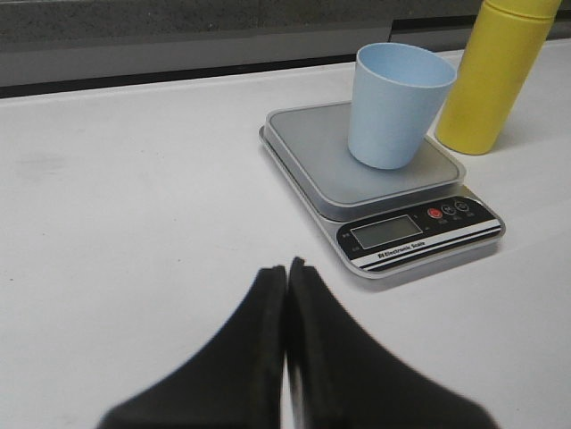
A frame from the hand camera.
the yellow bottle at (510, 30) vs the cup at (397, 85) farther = yellow bottle
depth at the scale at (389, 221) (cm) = 34.7
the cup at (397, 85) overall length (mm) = 100
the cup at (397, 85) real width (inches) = 2.5
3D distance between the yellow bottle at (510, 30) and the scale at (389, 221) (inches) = 8.0
